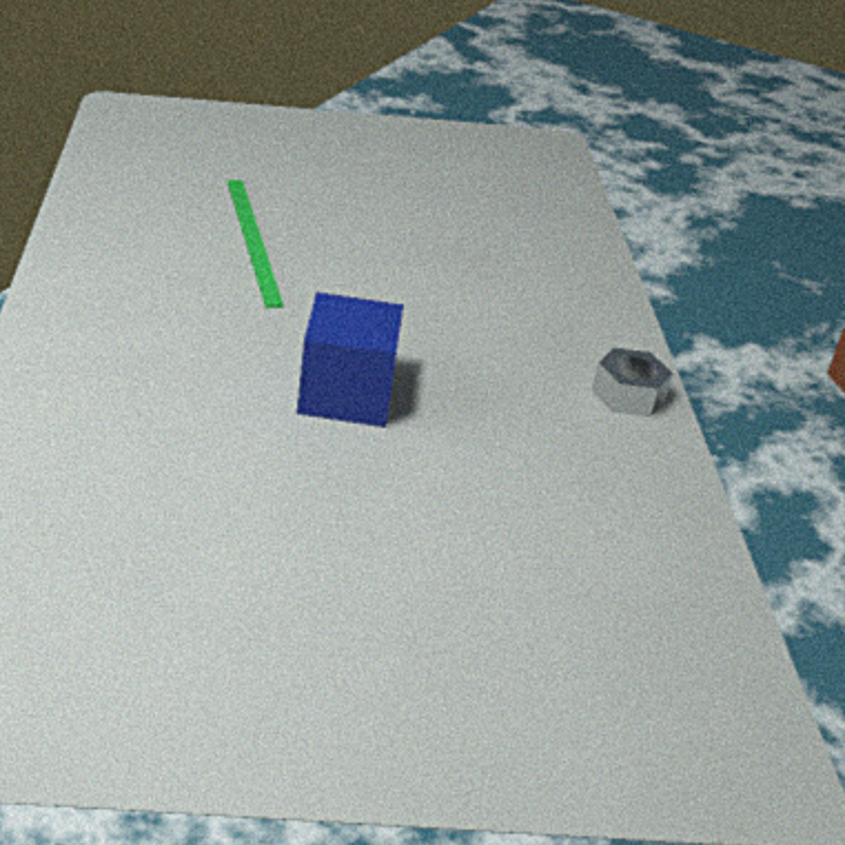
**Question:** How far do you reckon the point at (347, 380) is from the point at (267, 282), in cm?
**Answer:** 14.7

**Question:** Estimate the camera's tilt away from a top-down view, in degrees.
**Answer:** 53

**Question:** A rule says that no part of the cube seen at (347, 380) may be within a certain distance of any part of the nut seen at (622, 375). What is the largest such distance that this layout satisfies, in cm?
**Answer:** 11.9

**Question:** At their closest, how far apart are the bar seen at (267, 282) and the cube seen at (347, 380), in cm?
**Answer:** 6.2

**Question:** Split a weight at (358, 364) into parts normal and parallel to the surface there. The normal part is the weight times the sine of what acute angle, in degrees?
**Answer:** 0

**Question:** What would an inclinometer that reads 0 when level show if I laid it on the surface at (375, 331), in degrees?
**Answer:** 0

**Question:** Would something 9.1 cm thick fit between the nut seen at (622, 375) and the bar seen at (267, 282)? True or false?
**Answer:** True.

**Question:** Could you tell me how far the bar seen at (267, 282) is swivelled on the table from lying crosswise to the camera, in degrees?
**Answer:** 75

